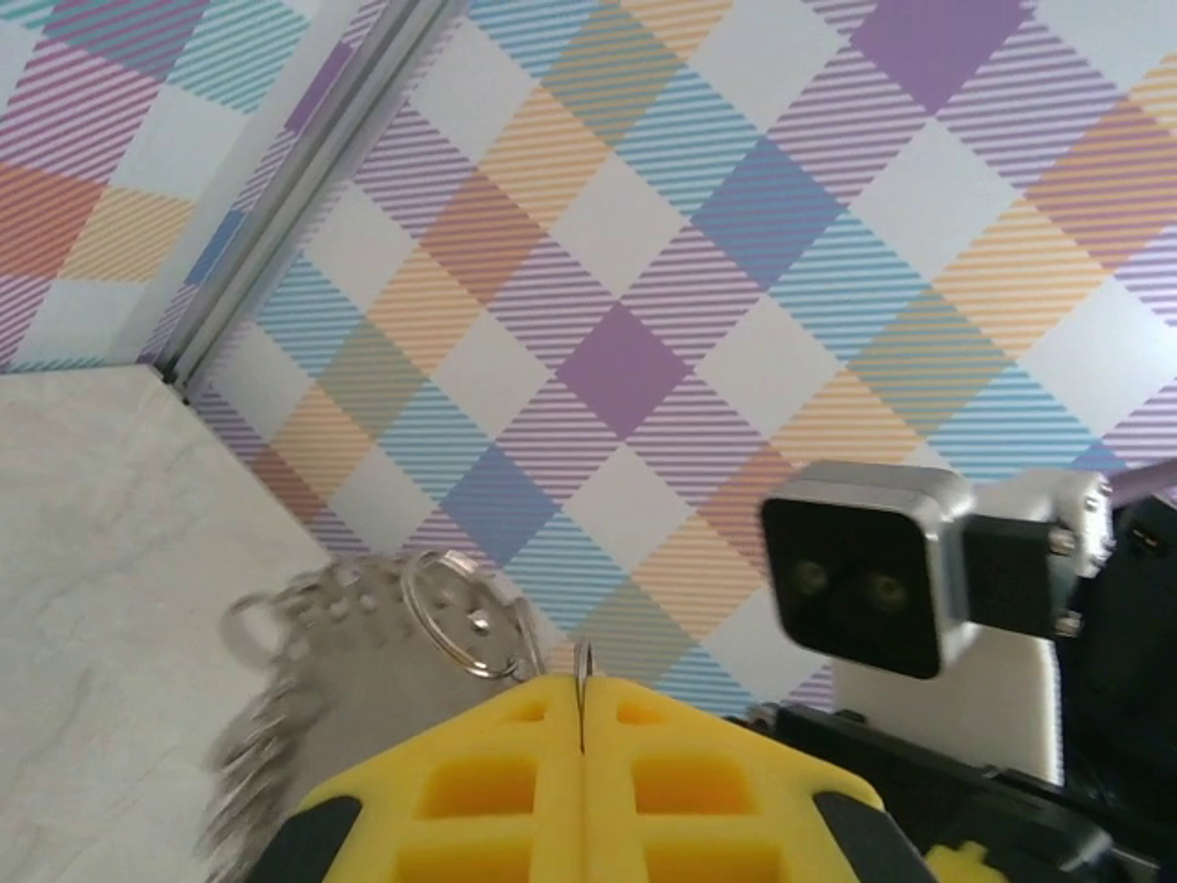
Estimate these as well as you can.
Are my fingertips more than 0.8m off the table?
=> nope
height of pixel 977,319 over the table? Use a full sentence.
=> Measured up from the table, pixel 977,319 is at 0.519m.
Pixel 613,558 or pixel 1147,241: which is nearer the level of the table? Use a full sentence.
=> Of pixel 613,558 and pixel 1147,241, pixel 613,558 is lower.
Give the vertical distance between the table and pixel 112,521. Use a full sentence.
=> Relative to the table, the height of pixel 112,521 is 0.000m.
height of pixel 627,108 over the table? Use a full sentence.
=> Relative to the table, the height of pixel 627,108 is 0.459m.
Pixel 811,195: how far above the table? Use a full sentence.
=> Pixel 811,195 is 0.504m above the table.
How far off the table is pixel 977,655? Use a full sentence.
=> Measured up from the table, pixel 977,655 is at 0.390m.
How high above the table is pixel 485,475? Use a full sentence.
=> Measured up from the table, pixel 485,475 is at 0.131m.
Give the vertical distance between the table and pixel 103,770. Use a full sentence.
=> Relative to the table, the height of pixel 103,770 is 0.000m.
